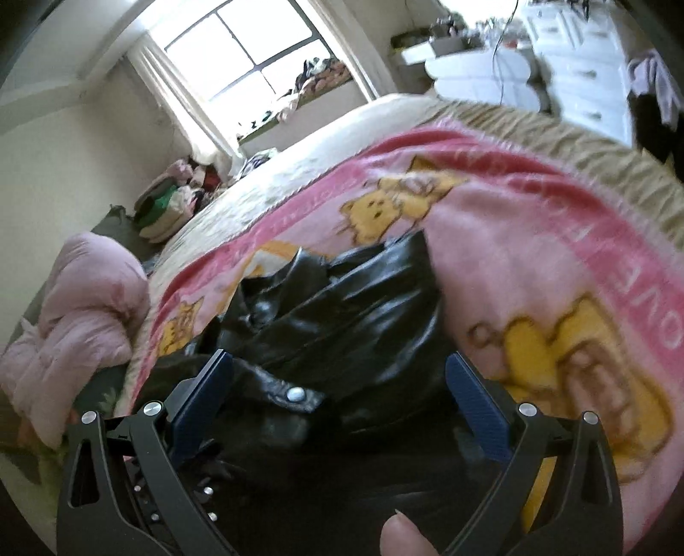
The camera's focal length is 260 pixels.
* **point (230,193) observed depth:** 1.46 meters
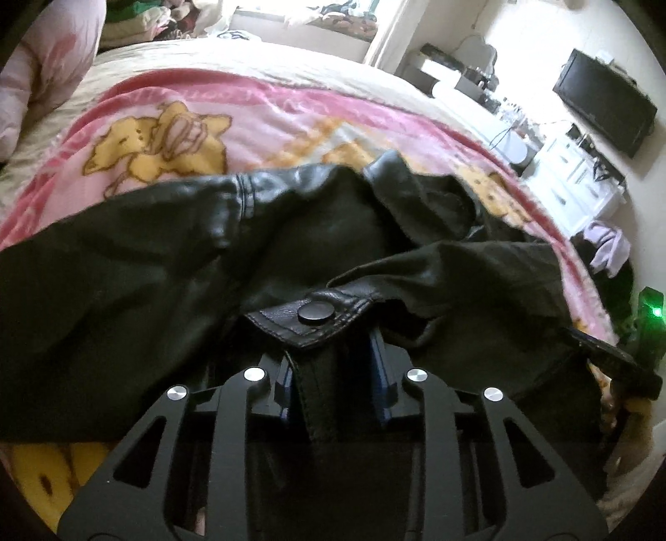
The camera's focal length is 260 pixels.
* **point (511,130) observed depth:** 1.18 meters
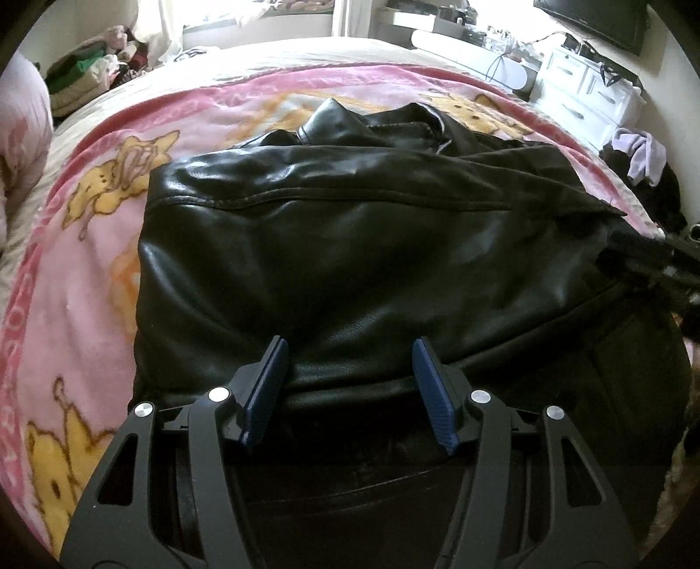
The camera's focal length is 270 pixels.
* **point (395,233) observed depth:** 0.14 meters
